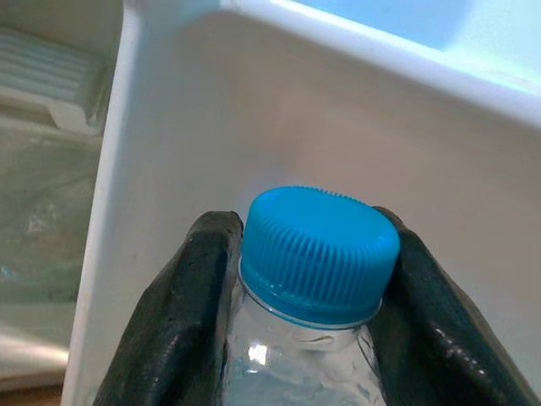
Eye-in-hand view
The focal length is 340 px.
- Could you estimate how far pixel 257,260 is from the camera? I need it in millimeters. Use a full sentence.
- Relative to the camera, pixel 257,260 sits at a depth of 66mm.
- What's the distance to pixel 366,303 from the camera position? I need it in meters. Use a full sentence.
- From where the picture was taken, pixel 366,303 is about 0.064m away.
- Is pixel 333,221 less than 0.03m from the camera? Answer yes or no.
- no
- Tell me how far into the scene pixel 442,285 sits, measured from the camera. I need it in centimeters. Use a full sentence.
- Along the camera's viewing axis, pixel 442,285 is 6.5cm out.
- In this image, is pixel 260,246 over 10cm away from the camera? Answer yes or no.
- no
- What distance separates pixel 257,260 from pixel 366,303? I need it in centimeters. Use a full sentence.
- The 3D distance between pixel 257,260 and pixel 366,303 comes to 2.2cm.
